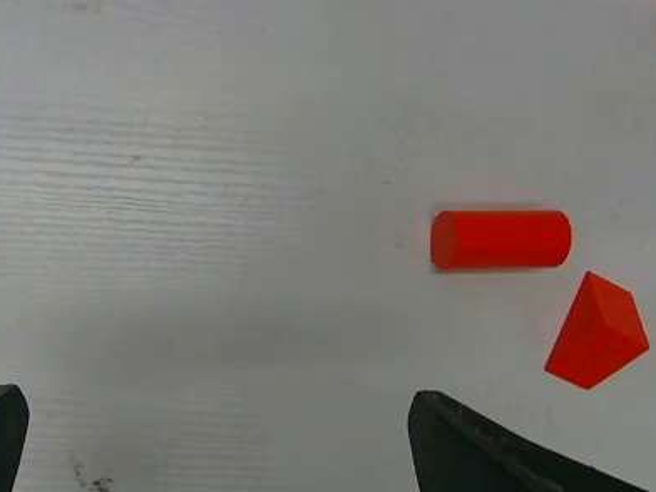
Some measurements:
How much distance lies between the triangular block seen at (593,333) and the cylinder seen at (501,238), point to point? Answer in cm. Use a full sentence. The straight-line distance between the triangular block and the cylinder is 5.9 cm.
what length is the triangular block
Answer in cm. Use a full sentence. The longest measurement of the triangular block is around 4.6 cm.
